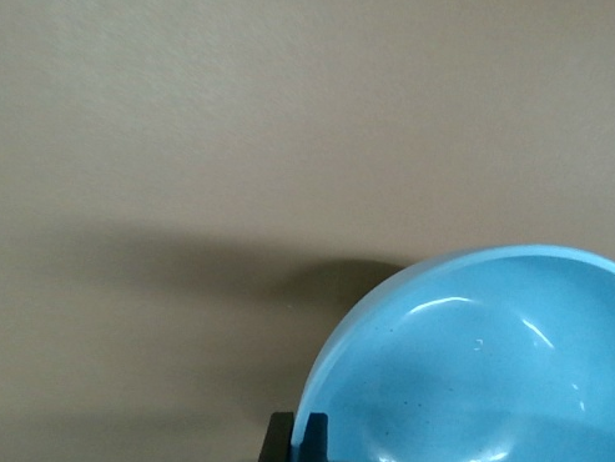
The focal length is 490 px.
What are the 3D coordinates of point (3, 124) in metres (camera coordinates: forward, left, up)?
(0.252, 0.153, 0.053)

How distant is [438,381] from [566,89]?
0.217m

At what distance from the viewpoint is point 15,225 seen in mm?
261

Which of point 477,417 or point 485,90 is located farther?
point 485,90

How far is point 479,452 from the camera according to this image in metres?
0.177

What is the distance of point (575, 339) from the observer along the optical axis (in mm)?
162

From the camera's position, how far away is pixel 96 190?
0.264 metres

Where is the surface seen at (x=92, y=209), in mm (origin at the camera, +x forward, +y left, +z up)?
(265, 115, 11)

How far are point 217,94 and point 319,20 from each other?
6.8cm

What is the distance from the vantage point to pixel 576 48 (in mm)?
290

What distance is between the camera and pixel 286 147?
275 mm

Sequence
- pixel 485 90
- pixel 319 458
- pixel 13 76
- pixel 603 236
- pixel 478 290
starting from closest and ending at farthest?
pixel 319 458 < pixel 478 290 < pixel 13 76 < pixel 485 90 < pixel 603 236

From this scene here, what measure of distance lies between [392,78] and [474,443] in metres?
0.196

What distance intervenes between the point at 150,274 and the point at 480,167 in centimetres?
20.6

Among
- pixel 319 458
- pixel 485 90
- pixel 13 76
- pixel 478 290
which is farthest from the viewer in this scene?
pixel 485 90

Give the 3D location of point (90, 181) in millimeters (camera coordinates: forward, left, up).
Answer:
(263, 115, 26)

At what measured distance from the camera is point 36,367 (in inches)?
10.83

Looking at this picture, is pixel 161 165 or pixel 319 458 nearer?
pixel 319 458

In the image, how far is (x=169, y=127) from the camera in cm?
26.4

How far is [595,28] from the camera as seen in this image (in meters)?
0.289

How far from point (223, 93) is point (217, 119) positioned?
0.046 ft

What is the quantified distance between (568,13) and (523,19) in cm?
2.9

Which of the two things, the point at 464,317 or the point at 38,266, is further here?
the point at 38,266
